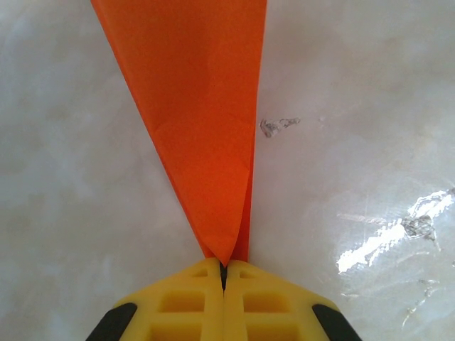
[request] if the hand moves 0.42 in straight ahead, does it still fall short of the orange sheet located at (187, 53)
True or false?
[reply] True
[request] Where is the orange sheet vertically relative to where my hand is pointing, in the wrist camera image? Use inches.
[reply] Up: 2.6 in
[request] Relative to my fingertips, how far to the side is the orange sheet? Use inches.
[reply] Left: 0.5 in
